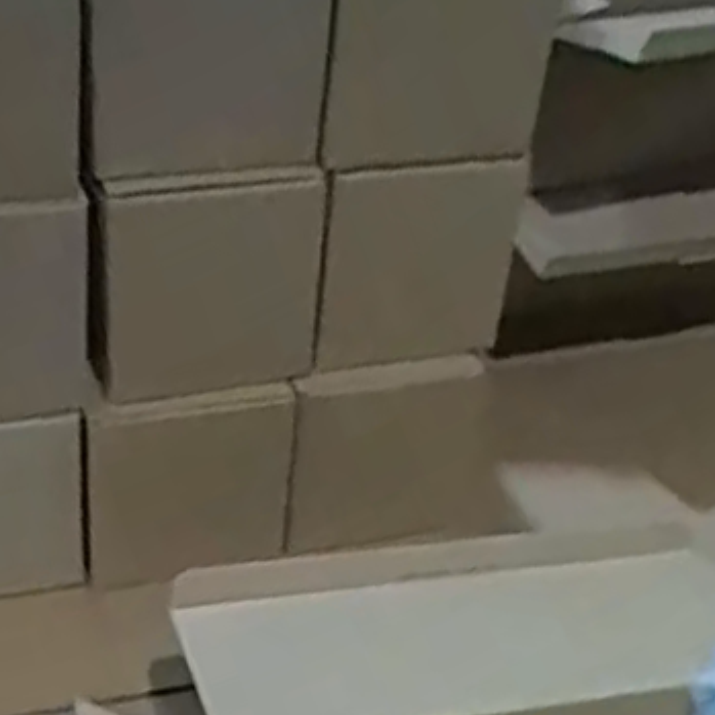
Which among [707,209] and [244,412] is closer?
[244,412]

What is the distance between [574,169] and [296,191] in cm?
26.6

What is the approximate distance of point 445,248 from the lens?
562 millimetres

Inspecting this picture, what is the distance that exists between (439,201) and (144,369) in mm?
145

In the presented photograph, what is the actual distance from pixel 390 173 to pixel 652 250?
0.799ft

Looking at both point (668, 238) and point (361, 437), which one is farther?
point (668, 238)

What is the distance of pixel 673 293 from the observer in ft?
2.709

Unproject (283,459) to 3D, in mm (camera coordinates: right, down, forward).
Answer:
(-33, 46, 557)

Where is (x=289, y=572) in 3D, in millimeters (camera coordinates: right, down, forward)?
(-25, 79, 460)

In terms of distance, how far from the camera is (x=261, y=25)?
491 mm

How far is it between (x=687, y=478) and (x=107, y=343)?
1.489 ft

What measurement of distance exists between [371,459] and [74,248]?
0.541ft

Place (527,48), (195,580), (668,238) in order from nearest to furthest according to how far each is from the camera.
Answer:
(195,580)
(527,48)
(668,238)

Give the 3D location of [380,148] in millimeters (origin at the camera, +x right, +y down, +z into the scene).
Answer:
(9, -89, 546)

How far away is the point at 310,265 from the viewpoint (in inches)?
21.26

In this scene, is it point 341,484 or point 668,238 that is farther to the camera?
point 668,238

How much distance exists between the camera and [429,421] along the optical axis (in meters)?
0.566

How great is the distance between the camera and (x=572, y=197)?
0.755 metres

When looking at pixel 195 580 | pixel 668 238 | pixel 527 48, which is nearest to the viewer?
pixel 195 580

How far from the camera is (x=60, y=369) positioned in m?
0.521

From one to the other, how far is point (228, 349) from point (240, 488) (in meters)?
0.063

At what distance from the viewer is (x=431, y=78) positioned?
1.731 ft

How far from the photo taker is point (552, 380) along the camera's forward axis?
2.588 ft
